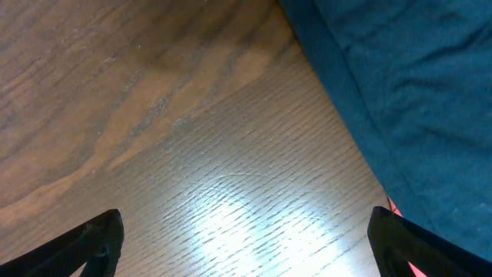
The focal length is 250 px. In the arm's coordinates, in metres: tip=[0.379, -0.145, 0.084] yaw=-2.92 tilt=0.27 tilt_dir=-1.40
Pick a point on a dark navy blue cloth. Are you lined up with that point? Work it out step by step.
Dark navy blue cloth: at (398, 52)
Where the gripper would land: (242, 163)
Error right in the image ≈ 0.100 m
Error up in the image ≈ 0.079 m
Image right, in the arm's axes = (cos(yaw), sin(yaw)) = (cos(-2.92), sin(-2.92)) = (-0.976, -0.220)
Image up, in the arm's axes = (-sin(yaw), cos(yaw)) = (0.220, -0.976)
Move = error right * image right + error up * image up = 0.100 * (-0.976, -0.220) + 0.079 * (0.220, -0.976) = (-0.080, -0.099) m
Target = tip + move = (0.379, -0.145) + (-0.080, -0.099) = (0.299, -0.244) m
Distance to move = sqrt((-0.080)^2 + (-0.099)^2) = 0.127 m
Lined up (within 0.02 m)? 0.127 >= 0.02, so no
